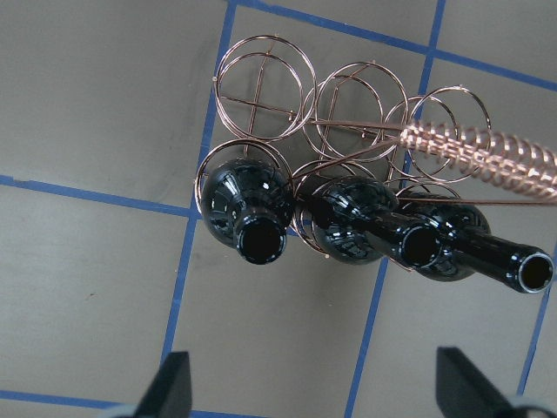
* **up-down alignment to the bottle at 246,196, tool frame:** up by 55 mm
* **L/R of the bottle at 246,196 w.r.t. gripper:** left
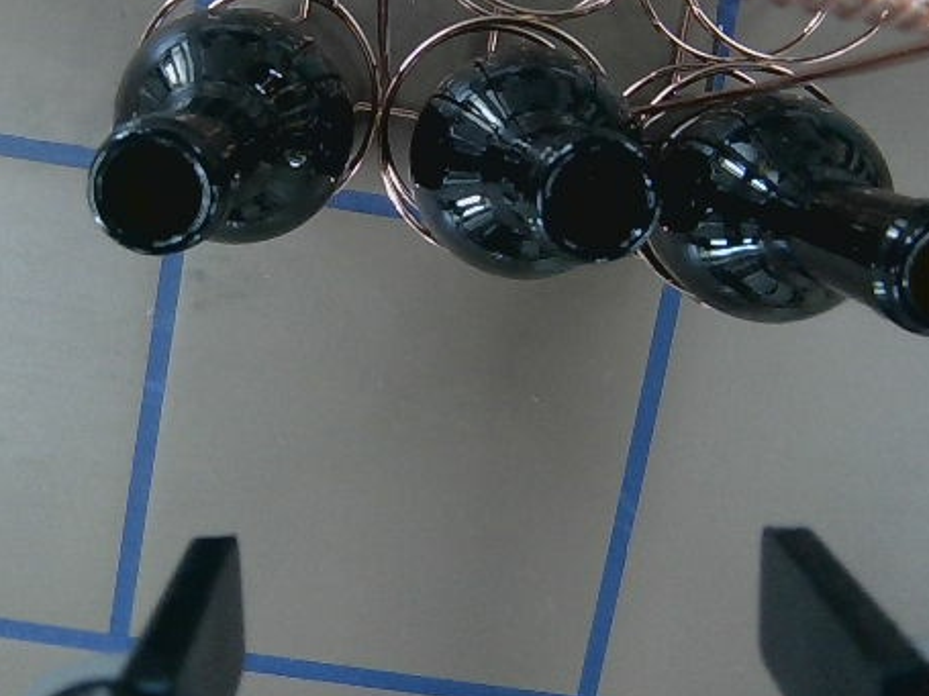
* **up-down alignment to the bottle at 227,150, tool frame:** up by 67 mm
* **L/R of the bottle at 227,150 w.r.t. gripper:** left
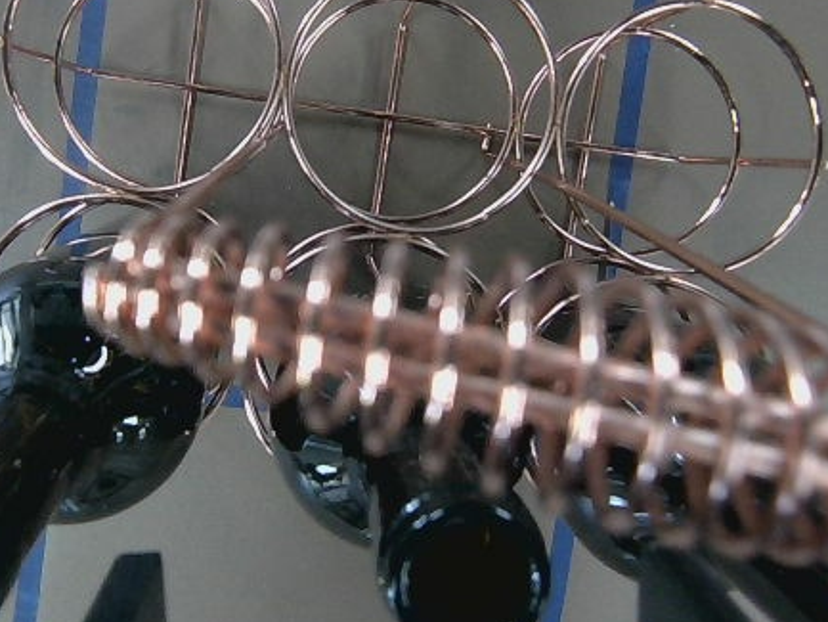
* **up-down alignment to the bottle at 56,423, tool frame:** up by 19 mm
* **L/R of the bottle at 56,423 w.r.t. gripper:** left
